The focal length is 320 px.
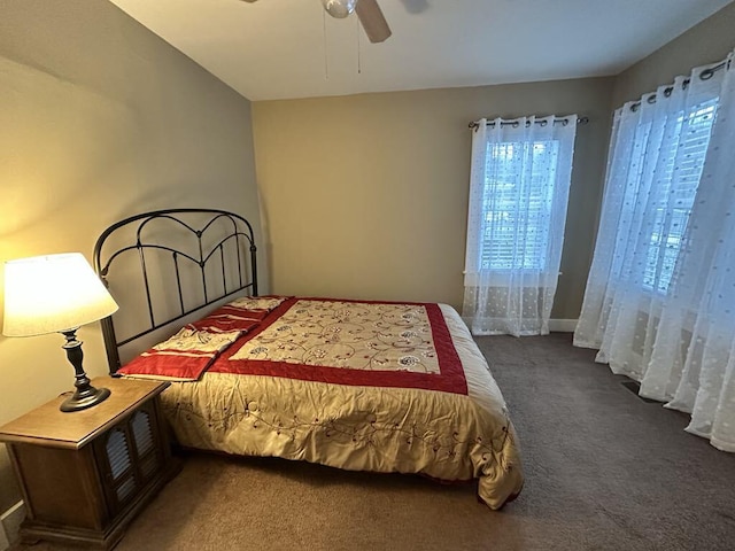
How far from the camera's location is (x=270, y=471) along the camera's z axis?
1.71 metres

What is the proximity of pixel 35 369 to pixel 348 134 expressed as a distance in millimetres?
2945

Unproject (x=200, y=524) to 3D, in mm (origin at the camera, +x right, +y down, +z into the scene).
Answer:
(-753, 1120, 1424)

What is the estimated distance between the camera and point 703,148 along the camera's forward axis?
6.66ft

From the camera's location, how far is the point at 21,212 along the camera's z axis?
1386 millimetres

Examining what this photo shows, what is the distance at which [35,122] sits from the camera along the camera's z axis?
142 cm

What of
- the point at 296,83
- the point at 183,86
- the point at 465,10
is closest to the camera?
the point at 465,10

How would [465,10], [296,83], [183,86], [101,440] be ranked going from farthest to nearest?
[296,83] > [183,86] > [465,10] > [101,440]

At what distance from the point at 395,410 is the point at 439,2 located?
2.26 m

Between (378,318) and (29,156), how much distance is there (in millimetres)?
2076

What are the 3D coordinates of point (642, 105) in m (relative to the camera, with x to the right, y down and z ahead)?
(2.12, -1.32, 2.44)

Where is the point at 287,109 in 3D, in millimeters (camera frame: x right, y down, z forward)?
(-834, -1735, 3303)

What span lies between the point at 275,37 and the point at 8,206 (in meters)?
1.78

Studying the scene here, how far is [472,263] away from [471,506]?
7.40 ft

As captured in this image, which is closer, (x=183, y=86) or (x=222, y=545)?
(x=222, y=545)

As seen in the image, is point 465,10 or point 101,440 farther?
point 465,10

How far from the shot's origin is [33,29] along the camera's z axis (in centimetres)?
141

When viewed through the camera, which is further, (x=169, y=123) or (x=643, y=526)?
(x=169, y=123)

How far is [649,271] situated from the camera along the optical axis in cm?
239

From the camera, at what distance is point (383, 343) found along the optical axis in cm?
198

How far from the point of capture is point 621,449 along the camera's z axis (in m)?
1.84

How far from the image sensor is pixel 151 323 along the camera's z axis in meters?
2.06

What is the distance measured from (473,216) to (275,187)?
2138 mm
